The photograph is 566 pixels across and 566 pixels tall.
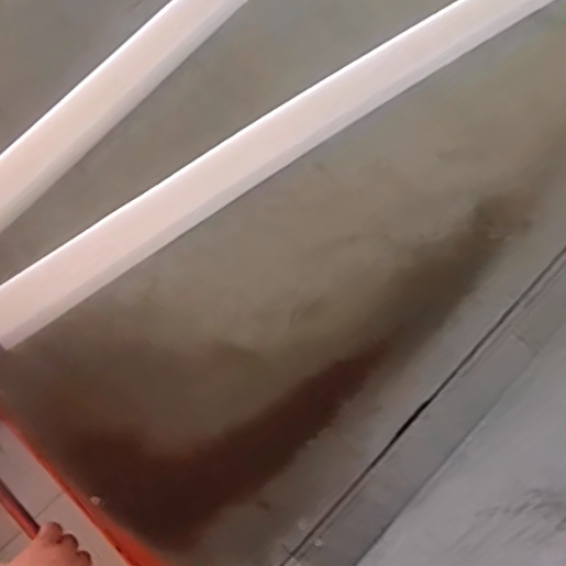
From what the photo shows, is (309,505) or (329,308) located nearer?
(309,505)

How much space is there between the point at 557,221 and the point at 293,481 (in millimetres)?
472

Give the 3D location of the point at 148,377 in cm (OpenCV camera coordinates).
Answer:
(-15.2, 10.7, 74.1)

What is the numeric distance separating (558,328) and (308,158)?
0.351m

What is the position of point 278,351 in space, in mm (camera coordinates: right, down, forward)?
(-10, 79, 786)

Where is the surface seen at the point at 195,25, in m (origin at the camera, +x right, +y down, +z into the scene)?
(-0.117, -0.331, 0.867)

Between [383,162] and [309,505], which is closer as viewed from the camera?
[309,505]

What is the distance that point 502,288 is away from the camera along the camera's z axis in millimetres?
878

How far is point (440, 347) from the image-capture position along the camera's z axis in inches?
32.90

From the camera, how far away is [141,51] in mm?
841

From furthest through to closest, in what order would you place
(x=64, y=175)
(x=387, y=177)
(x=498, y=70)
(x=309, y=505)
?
1. (x=498, y=70)
2. (x=387, y=177)
3. (x=64, y=175)
4. (x=309, y=505)

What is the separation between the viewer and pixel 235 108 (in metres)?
0.927

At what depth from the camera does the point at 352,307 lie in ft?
2.729

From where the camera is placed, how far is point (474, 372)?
832 millimetres

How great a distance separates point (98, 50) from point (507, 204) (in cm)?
55.2

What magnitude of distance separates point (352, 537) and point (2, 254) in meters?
0.505

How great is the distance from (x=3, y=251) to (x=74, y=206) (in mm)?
105

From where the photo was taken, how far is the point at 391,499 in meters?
0.755

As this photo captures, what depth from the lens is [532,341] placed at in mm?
859

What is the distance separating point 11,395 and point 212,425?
8.90 inches

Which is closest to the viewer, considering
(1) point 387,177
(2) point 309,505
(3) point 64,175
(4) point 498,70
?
(2) point 309,505

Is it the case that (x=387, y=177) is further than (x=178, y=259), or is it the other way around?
(x=387, y=177)

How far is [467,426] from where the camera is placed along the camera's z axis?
79.8 cm
